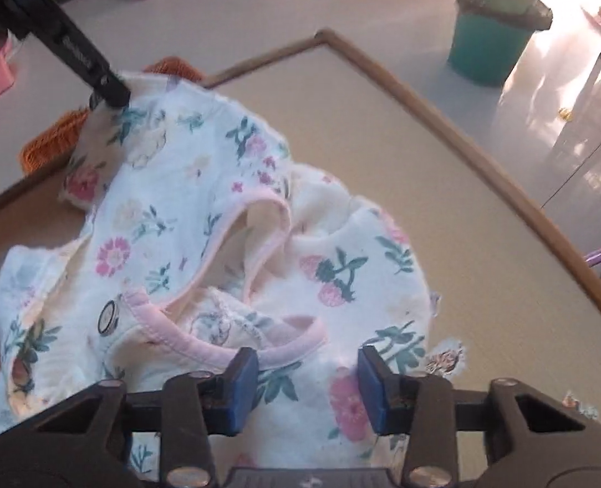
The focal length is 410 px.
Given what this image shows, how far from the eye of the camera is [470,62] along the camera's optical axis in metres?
0.996

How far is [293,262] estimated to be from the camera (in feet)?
0.612

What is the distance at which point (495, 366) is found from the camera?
21.8 centimetres

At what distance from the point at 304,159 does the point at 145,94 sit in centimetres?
12.2

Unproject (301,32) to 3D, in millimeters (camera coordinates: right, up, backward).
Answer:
(0, 639, -1129)

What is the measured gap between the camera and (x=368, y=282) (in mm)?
178

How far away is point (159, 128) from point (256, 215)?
0.357ft

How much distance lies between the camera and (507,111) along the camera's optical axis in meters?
0.988

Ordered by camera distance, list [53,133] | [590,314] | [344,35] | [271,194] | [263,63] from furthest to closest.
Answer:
[344,35] → [53,133] → [263,63] → [590,314] → [271,194]

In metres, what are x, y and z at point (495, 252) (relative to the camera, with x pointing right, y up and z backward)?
(0.131, -0.005, -0.257)

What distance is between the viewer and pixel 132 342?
15.1cm

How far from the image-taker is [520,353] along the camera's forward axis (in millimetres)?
222

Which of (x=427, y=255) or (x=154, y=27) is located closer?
(x=427, y=255)

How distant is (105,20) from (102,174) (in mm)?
1335

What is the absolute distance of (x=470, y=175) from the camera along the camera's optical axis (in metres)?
0.289

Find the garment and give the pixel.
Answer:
[181,231]

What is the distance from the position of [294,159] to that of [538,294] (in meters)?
0.194

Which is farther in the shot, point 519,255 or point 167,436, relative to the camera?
point 519,255
